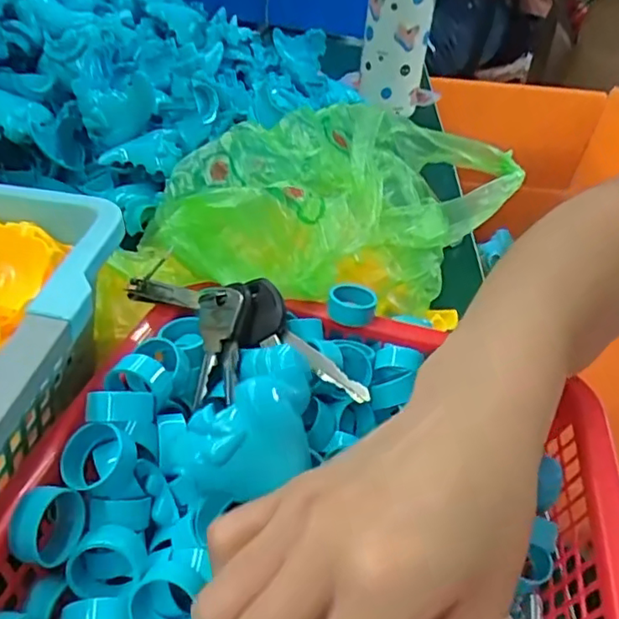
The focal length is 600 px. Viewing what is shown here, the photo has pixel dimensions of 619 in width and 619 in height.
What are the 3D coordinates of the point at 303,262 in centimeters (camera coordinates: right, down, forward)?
(-0.3, -2.4, 30.8)

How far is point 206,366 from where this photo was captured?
262 mm

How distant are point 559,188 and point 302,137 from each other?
856mm

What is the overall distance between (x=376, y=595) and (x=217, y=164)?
0.302m

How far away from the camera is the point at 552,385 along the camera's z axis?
0.218 meters

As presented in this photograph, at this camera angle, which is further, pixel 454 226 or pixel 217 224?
pixel 454 226

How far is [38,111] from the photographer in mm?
440

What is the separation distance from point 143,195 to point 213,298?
0.204 metres

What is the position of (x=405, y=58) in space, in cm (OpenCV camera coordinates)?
(10.7, -28.0, 66.6)

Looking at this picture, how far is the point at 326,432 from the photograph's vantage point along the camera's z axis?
0.264 meters

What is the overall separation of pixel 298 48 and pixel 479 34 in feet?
2.858

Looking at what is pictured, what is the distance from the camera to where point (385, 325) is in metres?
0.307

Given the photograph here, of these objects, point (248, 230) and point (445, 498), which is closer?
point (445, 498)

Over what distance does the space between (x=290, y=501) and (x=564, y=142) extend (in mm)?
1044

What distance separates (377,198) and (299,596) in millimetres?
284

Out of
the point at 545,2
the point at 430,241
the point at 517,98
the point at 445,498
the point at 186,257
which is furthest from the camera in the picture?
the point at 545,2

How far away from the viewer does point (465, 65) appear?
140.7cm

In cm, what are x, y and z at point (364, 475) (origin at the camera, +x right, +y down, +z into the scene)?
(1.7, 5.2, 18.9)

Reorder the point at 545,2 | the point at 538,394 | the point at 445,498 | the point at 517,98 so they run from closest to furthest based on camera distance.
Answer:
the point at 445,498 < the point at 538,394 < the point at 517,98 < the point at 545,2

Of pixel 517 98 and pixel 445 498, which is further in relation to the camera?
pixel 517 98

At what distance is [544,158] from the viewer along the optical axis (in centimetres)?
106.7

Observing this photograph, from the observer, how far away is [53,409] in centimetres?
27.6

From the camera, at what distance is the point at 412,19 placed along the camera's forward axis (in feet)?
2.108
